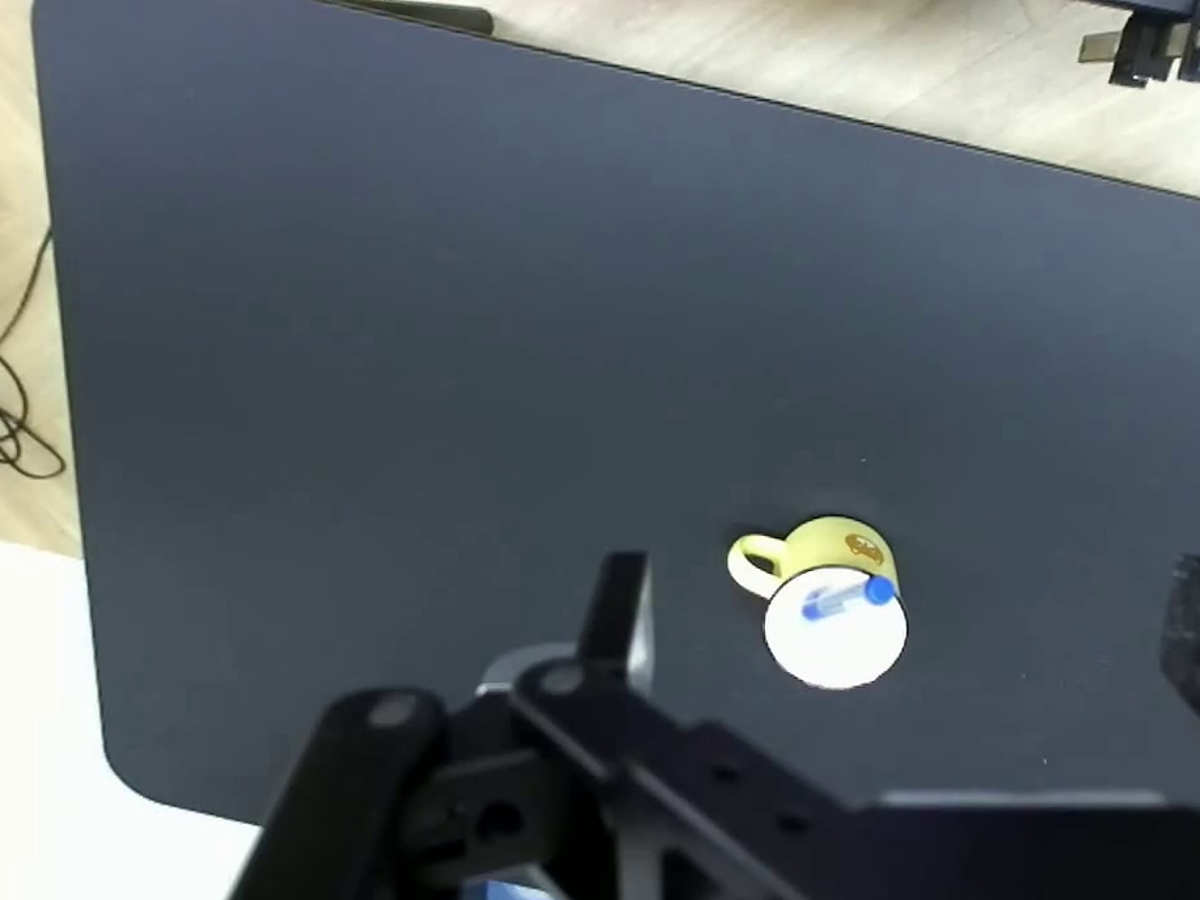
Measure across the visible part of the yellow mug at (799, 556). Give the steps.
True size ≈ 11.4 cm
Opposite edges: (727, 562), (889, 550)
Size in the image = √((889 − 727)² + (562 − 550)²) = 162 px
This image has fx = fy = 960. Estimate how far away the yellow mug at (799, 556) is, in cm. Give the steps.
Depth = focal length × true size ÷ size in the image = 960 × 11.4 ÷ 162 = 67.6 cm
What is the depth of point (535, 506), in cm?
71.4
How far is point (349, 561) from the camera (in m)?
0.749
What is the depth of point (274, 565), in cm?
75.6
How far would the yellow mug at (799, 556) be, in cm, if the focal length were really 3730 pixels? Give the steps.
Depth = focal length × true size ÷ size in the image = 3730 × 11.4 ÷ 162 = 262.5 cm
